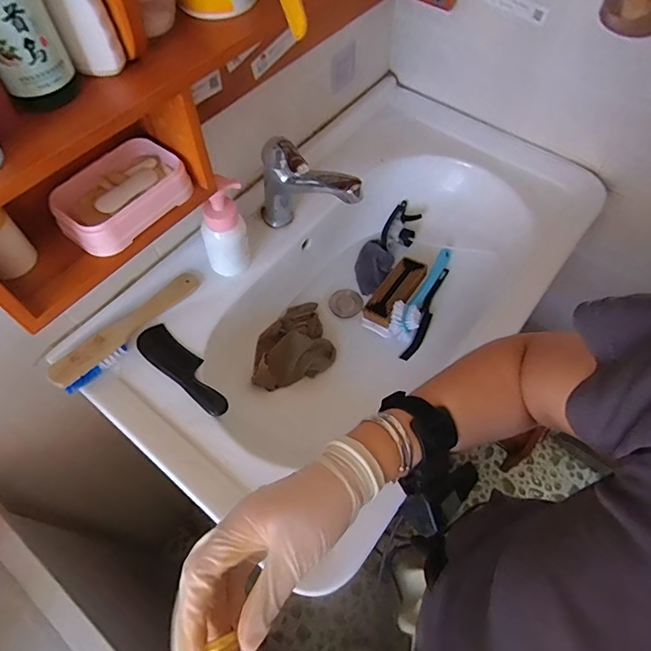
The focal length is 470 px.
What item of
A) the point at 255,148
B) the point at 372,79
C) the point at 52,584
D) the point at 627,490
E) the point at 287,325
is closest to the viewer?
the point at 627,490

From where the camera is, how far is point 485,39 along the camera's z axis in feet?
2.57

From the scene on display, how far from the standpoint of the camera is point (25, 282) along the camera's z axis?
0.47 metres

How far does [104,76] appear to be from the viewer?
1.362 feet

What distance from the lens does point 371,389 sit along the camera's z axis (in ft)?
2.37

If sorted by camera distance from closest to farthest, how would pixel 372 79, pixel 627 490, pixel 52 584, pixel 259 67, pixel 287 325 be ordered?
pixel 627 490 → pixel 52 584 → pixel 259 67 → pixel 287 325 → pixel 372 79

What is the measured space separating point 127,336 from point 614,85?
32.11 inches

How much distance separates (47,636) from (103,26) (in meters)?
0.63

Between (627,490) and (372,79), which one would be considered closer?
(627,490)

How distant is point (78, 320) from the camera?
2.105 ft

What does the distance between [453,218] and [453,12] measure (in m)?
0.33

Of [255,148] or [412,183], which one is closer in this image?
[255,148]

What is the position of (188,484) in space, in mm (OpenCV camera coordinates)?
(-164, 190, 558)

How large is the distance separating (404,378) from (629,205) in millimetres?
509

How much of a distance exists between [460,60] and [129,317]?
71.6cm

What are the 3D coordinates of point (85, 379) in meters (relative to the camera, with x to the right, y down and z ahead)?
(-0.316, 0.071, 0.614)

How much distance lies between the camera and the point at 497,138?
0.88 m

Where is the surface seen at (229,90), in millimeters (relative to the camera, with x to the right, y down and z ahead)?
(-127, -311, 618)

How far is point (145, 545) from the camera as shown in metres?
0.97

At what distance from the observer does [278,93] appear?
2.338 ft

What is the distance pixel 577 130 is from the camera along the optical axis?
0.79 m

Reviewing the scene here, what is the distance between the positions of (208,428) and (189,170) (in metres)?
0.32

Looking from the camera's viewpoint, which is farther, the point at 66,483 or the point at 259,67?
the point at 66,483
